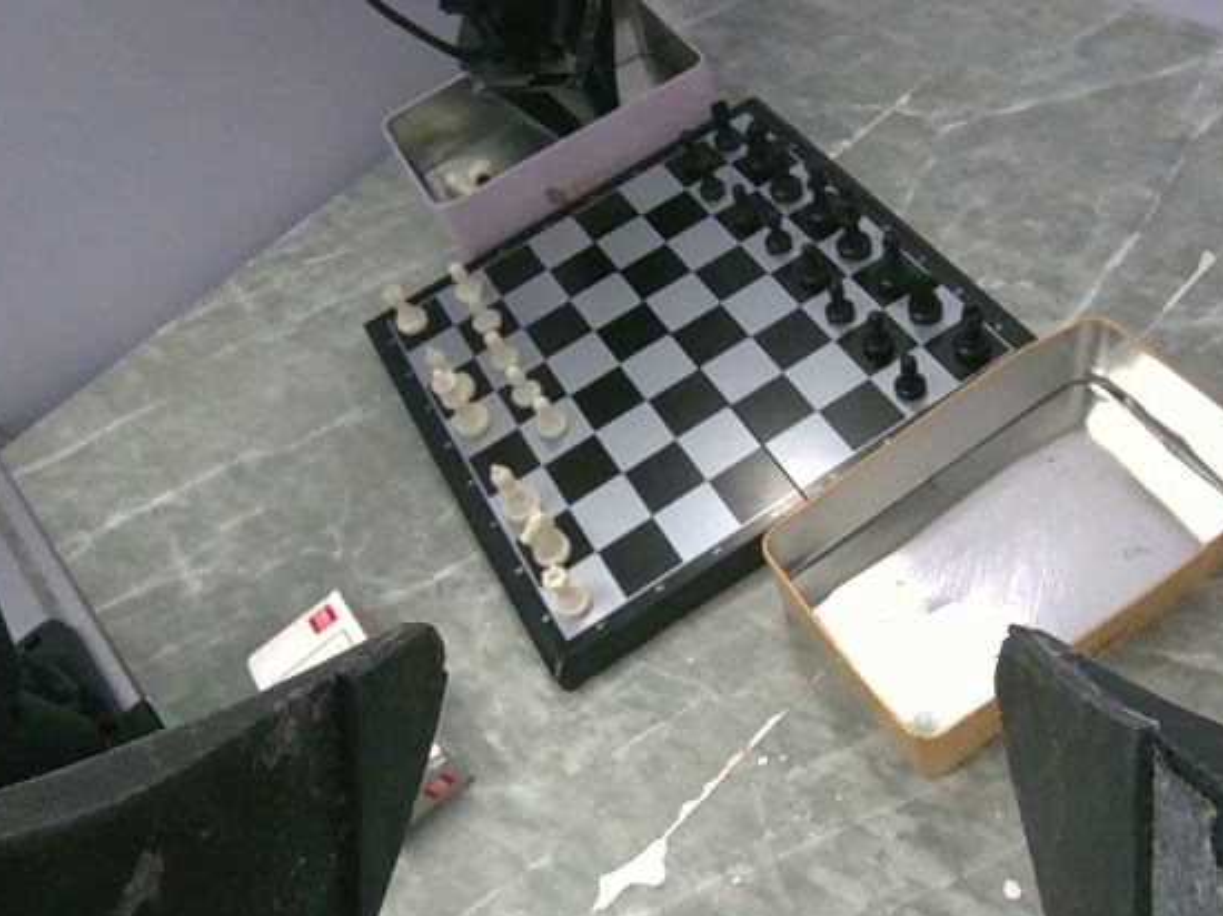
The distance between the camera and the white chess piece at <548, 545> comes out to 0.45 metres.
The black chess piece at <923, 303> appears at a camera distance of 0.48 metres.
